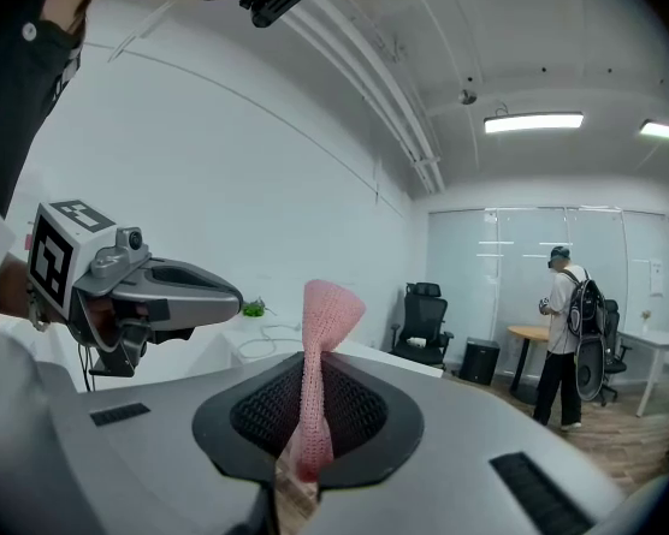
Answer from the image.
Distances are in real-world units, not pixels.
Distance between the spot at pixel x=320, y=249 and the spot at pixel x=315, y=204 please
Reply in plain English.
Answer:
Estimated: 1.1 ft.
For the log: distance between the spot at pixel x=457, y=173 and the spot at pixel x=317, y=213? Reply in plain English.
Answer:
roughly 9.6 ft
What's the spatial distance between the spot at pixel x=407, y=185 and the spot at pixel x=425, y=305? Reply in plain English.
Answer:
approx 6.8 ft
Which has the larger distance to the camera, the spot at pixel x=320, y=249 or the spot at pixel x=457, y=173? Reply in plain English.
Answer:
The spot at pixel x=457, y=173 is further away.
